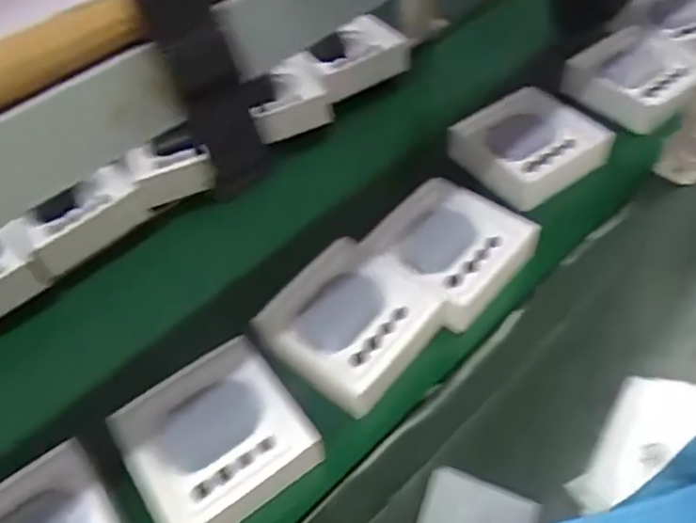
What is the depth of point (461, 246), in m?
0.622
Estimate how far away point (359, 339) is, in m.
0.578
